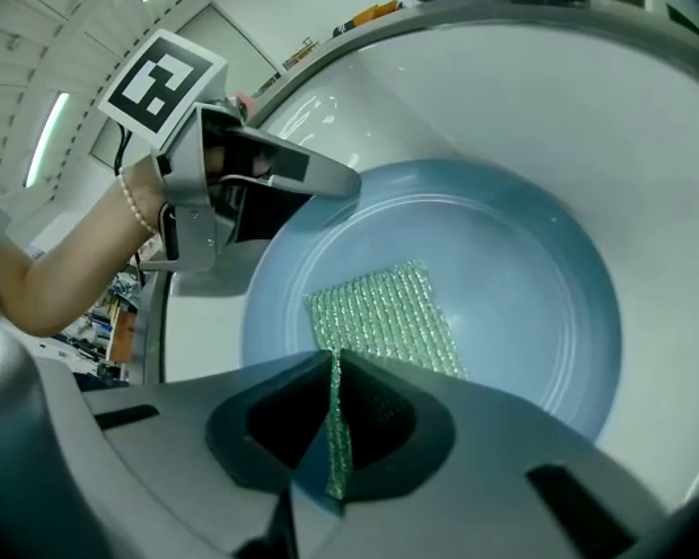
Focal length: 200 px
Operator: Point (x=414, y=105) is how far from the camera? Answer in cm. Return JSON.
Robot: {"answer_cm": 13.8}
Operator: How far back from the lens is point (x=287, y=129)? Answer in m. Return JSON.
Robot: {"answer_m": 0.179}
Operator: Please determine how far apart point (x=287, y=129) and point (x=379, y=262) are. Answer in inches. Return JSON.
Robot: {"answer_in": 7.3}
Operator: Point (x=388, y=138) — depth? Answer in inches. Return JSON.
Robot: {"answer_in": 6.3}
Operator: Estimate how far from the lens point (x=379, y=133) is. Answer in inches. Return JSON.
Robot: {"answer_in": 6.5}
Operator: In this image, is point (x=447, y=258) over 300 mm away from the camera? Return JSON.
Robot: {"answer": false}
